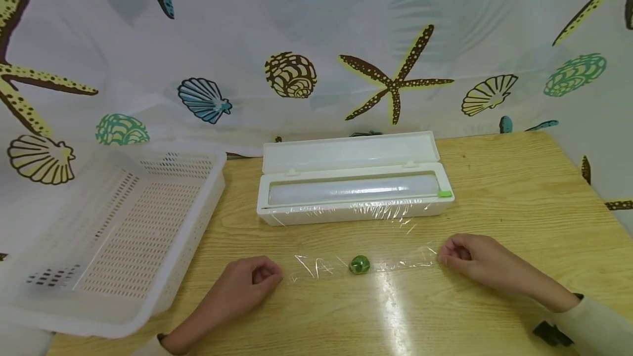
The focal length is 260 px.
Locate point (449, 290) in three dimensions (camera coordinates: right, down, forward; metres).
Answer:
(0.190, 0.209, 0.436)

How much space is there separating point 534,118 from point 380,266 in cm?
50.8

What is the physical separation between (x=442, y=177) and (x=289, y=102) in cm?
31.7

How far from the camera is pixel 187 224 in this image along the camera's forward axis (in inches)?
16.46

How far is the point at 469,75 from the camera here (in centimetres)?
45.8

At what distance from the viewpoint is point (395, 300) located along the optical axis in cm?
43.0

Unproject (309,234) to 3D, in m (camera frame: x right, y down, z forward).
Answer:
(-0.048, 0.122, 0.503)

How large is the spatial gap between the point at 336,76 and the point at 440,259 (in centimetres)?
38.4

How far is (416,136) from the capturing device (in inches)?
20.24

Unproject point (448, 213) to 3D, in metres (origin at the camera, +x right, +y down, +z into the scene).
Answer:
(0.223, 0.081, 0.515)

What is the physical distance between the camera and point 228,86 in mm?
450

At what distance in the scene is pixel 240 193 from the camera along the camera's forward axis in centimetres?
56.8

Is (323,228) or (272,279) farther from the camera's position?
(323,228)

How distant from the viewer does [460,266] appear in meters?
0.404

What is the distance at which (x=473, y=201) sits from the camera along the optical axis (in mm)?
529

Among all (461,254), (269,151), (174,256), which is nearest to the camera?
(174,256)

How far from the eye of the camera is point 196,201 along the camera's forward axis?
444 mm

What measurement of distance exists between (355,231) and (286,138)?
0.908ft

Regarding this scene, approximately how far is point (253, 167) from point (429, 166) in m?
0.383

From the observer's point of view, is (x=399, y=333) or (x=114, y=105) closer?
(x=399, y=333)

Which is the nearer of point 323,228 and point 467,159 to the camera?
point 323,228

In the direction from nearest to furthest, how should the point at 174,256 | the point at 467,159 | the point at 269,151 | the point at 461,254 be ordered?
the point at 174,256
the point at 461,254
the point at 269,151
the point at 467,159

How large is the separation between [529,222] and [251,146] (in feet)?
1.925
